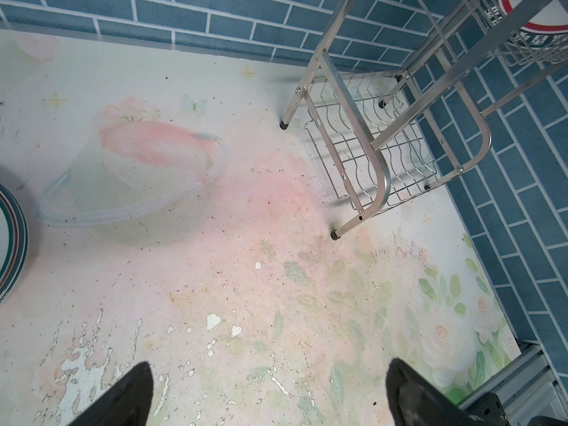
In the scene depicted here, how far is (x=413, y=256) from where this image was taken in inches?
19.57

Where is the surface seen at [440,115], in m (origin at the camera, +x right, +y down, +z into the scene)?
(0.412, -0.239, 0.679)

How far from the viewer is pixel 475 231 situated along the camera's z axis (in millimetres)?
632

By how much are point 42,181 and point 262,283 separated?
313mm

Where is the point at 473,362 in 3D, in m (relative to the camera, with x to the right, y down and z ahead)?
(0.361, 0.269, 0.464)

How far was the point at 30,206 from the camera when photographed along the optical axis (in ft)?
0.899

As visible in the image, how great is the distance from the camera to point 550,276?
527 mm

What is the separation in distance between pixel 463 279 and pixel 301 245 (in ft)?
1.275

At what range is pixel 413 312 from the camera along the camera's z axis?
17.62 inches

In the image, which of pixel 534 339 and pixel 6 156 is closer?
pixel 6 156

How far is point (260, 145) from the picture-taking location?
1.446 feet

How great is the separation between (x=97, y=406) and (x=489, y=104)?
787 millimetres

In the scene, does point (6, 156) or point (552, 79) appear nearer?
point (6, 156)

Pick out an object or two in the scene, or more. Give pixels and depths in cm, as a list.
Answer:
- tabletop (231, 276): 34.0 cm

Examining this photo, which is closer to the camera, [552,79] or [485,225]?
[552,79]

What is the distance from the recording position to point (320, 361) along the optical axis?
0.348m

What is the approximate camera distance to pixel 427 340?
17.31 inches

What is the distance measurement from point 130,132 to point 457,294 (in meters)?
0.670
